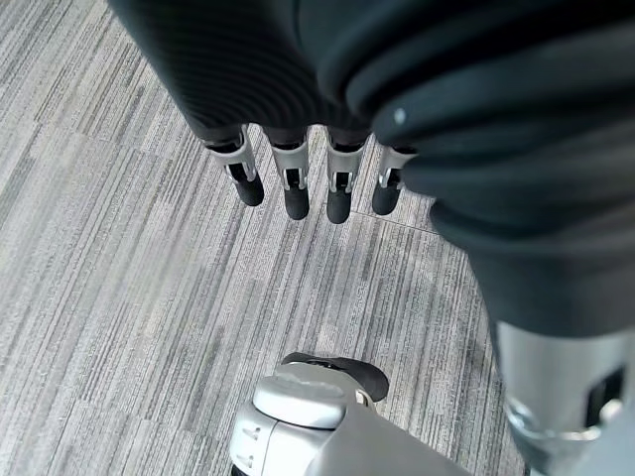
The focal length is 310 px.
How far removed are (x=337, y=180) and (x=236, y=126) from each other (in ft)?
0.205

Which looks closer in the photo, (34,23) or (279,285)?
(279,285)

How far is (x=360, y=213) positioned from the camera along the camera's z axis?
0.587 metres

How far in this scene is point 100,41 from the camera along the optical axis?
0.640m

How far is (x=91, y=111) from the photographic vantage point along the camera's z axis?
606mm

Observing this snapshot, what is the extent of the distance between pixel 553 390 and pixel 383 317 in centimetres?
48.2

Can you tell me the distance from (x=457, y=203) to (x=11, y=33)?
101.1cm

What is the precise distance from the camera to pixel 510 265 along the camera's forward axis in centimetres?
6.0

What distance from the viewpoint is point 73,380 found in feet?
1.641

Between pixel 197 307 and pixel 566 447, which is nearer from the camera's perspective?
pixel 566 447

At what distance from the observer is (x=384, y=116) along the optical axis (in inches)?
2.51

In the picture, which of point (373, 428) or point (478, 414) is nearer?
point (373, 428)

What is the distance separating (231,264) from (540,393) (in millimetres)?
526

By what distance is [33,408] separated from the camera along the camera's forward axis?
0.486 metres

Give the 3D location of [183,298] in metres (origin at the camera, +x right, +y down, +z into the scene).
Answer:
(-0.246, 0.073, 0.538)

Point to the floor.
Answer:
[120, 278]

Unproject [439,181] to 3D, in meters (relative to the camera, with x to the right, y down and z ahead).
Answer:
(0.024, -0.015, 0.064)

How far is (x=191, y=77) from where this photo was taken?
0.072 m
